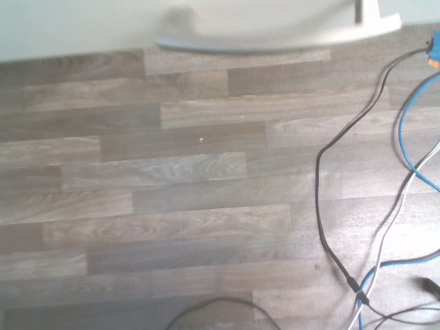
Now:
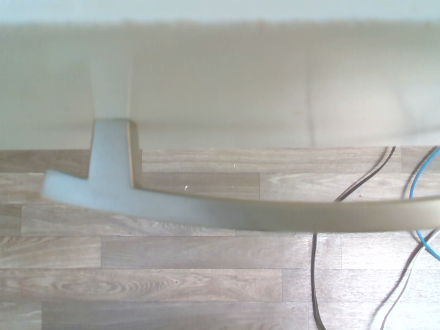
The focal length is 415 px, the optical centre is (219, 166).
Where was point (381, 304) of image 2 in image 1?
[380, 226]
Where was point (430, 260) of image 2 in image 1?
[421, 185]
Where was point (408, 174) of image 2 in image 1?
[396, 111]
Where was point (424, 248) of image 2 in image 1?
[415, 174]
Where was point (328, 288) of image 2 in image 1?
[331, 216]
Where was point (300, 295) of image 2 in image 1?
[308, 224]
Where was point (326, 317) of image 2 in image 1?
[332, 241]
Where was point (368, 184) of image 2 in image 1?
[361, 123]
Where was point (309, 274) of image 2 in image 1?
[314, 205]
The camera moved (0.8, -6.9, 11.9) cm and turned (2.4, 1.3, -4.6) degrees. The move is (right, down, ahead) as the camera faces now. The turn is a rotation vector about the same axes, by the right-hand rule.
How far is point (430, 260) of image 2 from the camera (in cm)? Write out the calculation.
Match in image 1: (421, 185)
Lens distortion: small
Without the rotation = (421, 185) rotated by (-2.4, -1.3, 4.6) degrees = (407, 218)
Shift in y = 218 − 260 = -42 px
Pixels from centre = 218 − 166 = 52 px
Depth = (focal length × move down − pixels from centre × move ahead) / shift = (415 × (-6.9) − 52 × 11.9) / (-42) = (-2863.5 − 618.8) / (-42) = -3482.3 / (-42) = 82.9 cm
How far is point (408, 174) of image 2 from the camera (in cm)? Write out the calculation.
Match in image 1: (396, 111)
Lens distortion: small
Without the rotation = (396, 111) rotated by (-2.4, -1.3, 4.6) degrees = (387, 143)
Shift in y = 143 − 174 = -31 px
Pixels from centre = 143 − 166 = -23 px
Depth = (focal length × move down − pixels from centre × move ahead) / shift = (415 × (-6.9) − (-23) × 11.9) / (-31) = (-2863.5 − (-273.7)) / (-31) = -2589.8 / (-31) = 83.5 cm
